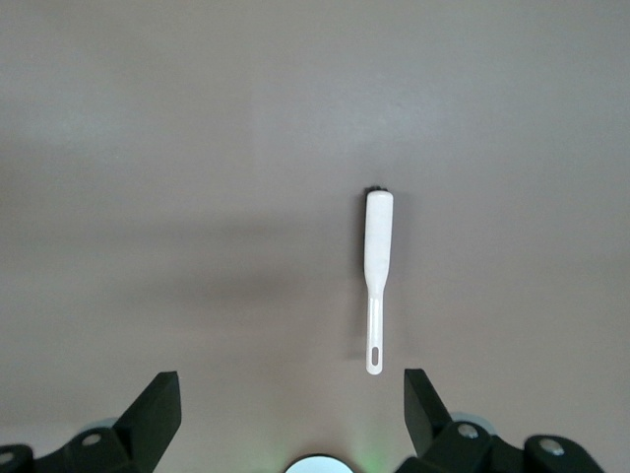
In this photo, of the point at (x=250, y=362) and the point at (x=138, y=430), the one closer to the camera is the point at (x=138, y=430).
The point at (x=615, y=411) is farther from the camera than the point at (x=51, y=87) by 4.4in.
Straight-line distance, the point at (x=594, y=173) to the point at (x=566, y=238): 4.3in.
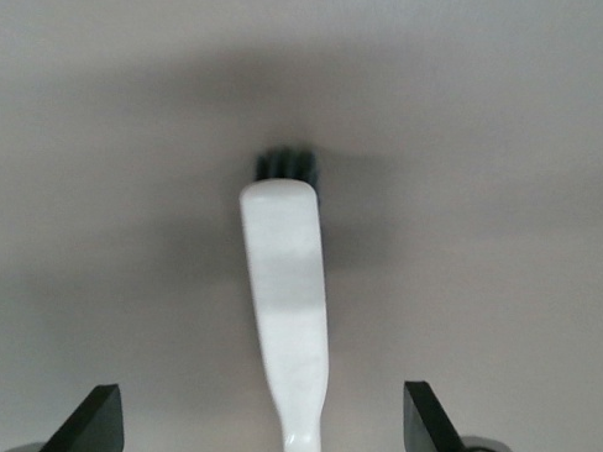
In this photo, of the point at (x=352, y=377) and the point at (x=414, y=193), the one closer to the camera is the point at (x=414, y=193).
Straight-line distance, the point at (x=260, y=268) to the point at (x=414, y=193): 4.0in.
